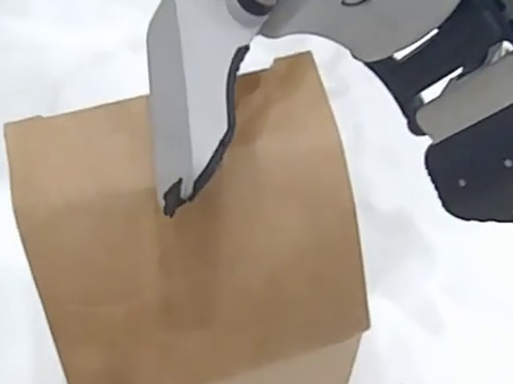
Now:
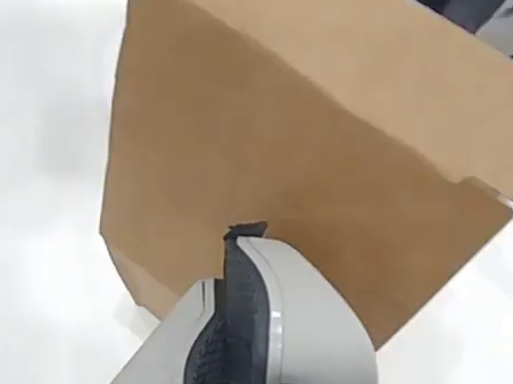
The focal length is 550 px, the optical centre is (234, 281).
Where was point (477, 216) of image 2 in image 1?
moved
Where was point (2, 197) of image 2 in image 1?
out of view
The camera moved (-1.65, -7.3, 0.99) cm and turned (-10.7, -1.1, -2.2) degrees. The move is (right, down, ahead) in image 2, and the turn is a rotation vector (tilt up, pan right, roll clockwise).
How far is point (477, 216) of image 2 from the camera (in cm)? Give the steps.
Same point in image 1: it moved, so can't triangulate
Depth: about 9.5 cm
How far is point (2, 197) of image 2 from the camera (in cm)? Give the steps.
Same point in image 1: out of view, so can't triangulate
Depth: about 25.4 cm
